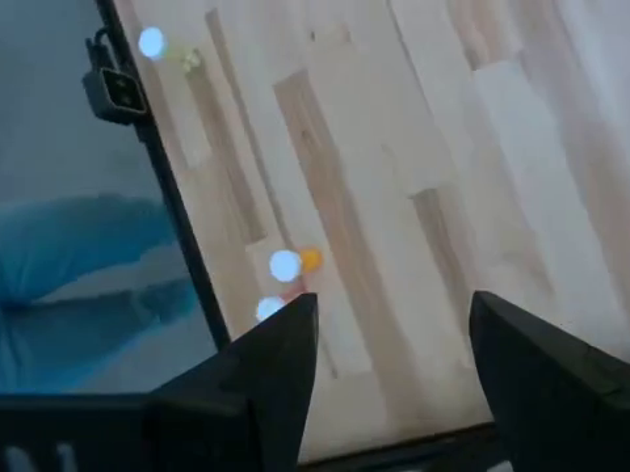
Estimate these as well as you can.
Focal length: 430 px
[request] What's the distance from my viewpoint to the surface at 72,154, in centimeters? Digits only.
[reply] 151.8
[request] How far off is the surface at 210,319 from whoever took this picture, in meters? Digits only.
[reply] 0.485
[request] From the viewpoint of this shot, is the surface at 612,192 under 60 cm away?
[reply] yes
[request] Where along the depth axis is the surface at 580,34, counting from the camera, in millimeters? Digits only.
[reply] 330
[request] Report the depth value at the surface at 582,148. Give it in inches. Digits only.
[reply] 13.2
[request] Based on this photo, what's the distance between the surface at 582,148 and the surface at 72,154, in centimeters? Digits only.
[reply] 157.9
